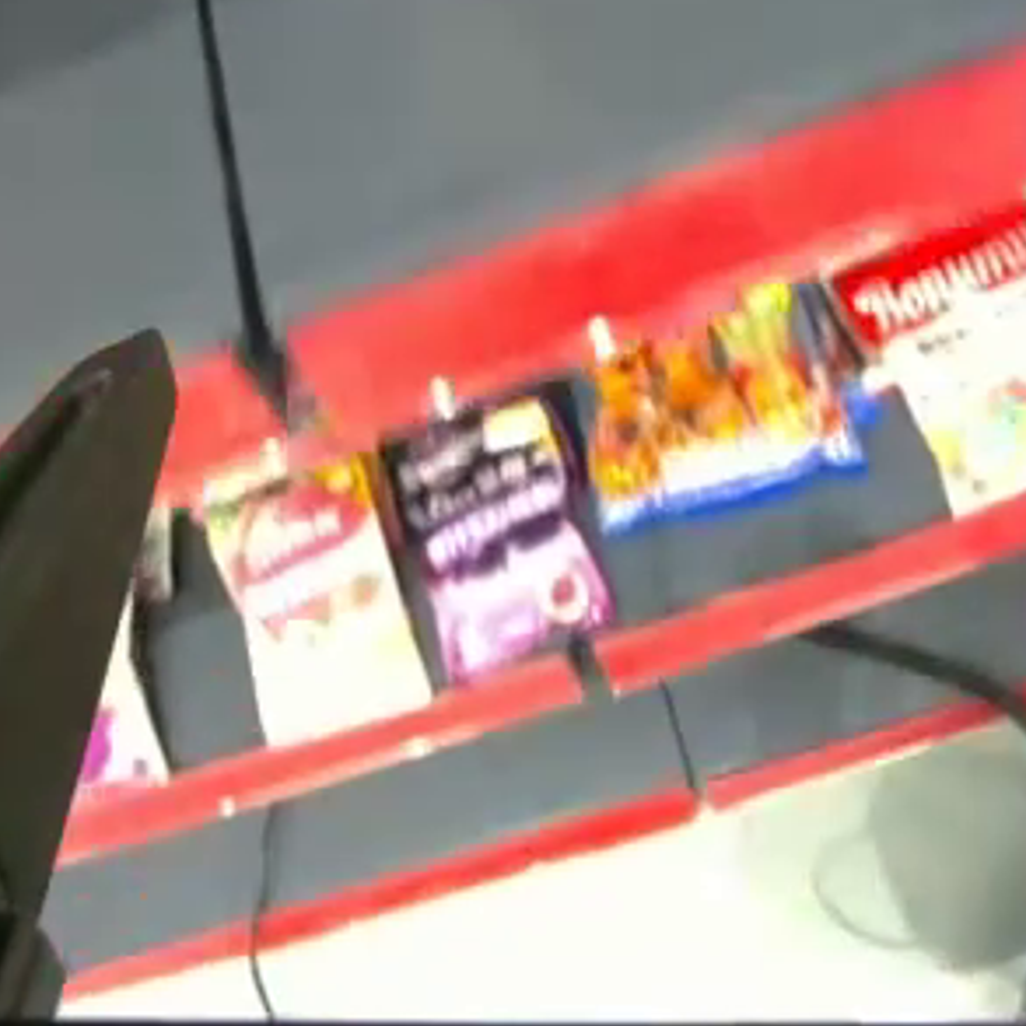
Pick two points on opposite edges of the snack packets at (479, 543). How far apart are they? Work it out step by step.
Actual size ≈ 9.8 cm
Opposite edges: (423, 561), (570, 515)
Size in the image = √((570 − 423)² + (561 − 515)²) = 154 px
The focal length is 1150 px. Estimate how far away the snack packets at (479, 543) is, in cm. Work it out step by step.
Depth = focal length × actual size ÷ size in the image = 1150 × 9.8 ÷ 154 = 73.2 cm
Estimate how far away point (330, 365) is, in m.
0.338
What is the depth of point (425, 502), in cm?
73.8
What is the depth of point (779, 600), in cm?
67.6
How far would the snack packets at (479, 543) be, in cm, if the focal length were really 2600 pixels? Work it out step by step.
Depth = focal length × actual size ÷ size in the image = 2600 × 9.8 ÷ 154 = 165.5 cm
